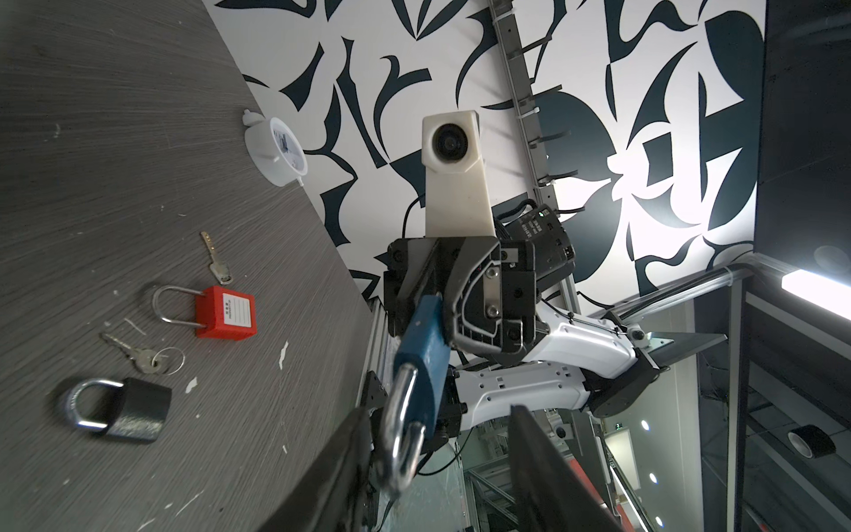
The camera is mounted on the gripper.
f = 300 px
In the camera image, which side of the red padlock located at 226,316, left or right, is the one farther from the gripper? left
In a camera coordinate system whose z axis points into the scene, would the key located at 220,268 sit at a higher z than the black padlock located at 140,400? yes
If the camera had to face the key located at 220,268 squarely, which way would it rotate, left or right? left
